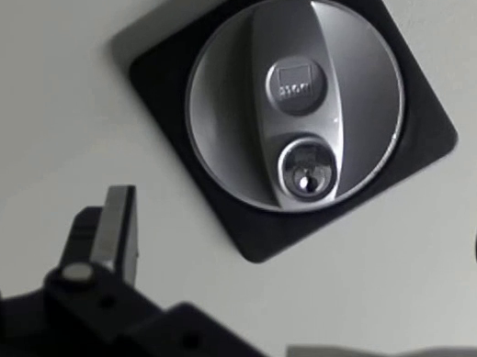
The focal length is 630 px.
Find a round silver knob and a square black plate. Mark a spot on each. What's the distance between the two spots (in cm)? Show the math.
Round silver knob: pixel (295, 105), depth ≈ 20.6 cm
Square black plate: pixel (164, 75), depth ≈ 21.6 cm
Difference in the image plane ≈ 4.5 cm
Depth difference = 21.6 - 20.6 = 1.0 cm
Straight-line distance = √(difference in the image plane² + depth difference²) = √(4.5² + 1.0²) = 4.6 cm
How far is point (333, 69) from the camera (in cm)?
20.5
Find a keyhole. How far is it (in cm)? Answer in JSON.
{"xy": [308, 180], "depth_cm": 21.0}
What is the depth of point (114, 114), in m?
0.22
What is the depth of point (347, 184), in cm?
21.9
